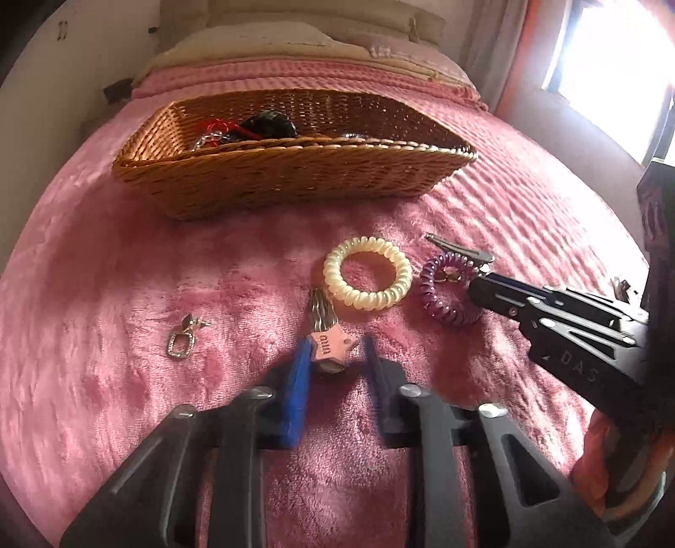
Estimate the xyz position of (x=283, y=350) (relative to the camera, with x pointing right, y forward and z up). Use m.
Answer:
(-0.026, 0.123, -0.035)

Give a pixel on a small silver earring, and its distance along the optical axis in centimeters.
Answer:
(182, 342), 11.4 centimeters

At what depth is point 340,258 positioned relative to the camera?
162 mm

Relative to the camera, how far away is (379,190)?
0.668 feet

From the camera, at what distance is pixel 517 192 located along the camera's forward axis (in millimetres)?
312

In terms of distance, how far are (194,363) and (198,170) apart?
0.334 feet

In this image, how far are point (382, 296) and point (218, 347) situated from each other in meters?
0.092

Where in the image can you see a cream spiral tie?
[367,274]

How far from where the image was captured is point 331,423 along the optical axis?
0.104 m

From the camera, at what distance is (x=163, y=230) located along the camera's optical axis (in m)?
0.157

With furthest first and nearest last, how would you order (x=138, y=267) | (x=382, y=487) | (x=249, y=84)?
(x=249, y=84) → (x=138, y=267) → (x=382, y=487)

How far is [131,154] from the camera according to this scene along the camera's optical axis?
0.376ft

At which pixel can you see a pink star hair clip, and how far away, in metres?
(331, 348), 0.118 metres

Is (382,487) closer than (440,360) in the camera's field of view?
Yes

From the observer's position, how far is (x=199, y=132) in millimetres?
225

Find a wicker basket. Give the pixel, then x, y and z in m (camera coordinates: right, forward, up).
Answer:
(287,181), at (-0.032, 0.159, 0.063)

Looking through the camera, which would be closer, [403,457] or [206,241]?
[403,457]

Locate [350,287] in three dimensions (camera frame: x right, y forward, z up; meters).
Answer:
(0.007, 0.146, -0.005)

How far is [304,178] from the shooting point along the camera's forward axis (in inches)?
6.29

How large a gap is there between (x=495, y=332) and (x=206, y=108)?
13.46 inches

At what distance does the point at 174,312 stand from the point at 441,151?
0.675 feet
